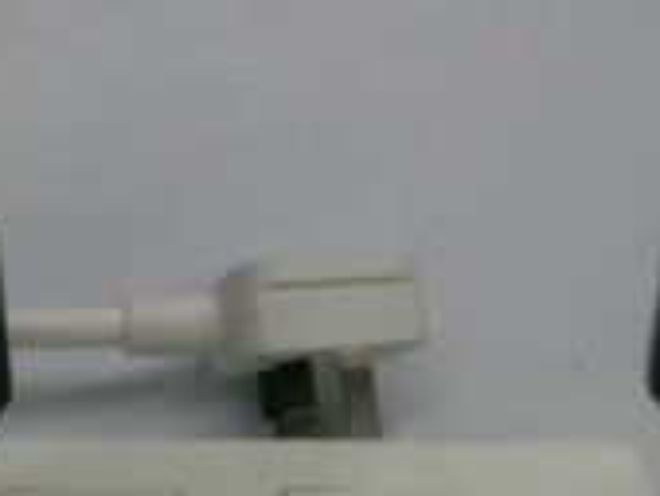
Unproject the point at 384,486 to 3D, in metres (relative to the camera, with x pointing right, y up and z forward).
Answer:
(0.008, -0.037, 0.134)

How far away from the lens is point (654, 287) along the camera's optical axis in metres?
0.217

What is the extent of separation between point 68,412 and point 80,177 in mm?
64

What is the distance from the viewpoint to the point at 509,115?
9.98 inches

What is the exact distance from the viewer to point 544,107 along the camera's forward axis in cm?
26.1

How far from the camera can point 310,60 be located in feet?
0.822

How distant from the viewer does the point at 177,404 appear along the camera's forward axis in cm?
16.4

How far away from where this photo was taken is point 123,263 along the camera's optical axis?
18.4cm

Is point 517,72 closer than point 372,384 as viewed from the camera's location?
No

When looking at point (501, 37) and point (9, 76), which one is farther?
point (501, 37)

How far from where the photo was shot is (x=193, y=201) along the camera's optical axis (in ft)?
0.660

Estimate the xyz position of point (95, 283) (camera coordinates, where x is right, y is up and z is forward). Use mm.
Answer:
(-51, -8, 178)

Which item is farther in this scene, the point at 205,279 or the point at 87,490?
the point at 205,279

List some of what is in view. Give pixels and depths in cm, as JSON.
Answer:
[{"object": "white three-pin plug", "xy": [314, 318], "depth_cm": 14.4}]

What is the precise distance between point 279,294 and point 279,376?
1.6 cm

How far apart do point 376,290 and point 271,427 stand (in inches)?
1.31

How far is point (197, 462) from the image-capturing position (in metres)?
0.129

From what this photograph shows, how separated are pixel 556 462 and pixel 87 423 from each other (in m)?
0.083
